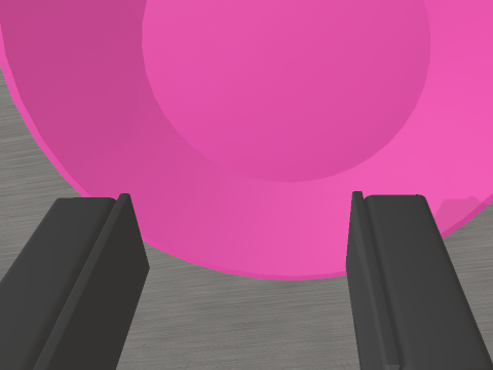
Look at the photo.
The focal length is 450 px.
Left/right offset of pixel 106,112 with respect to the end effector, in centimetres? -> Left by 5.7 cm.
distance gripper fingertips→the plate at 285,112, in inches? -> 3.2 in.
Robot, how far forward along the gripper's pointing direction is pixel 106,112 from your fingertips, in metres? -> 0.075 m.
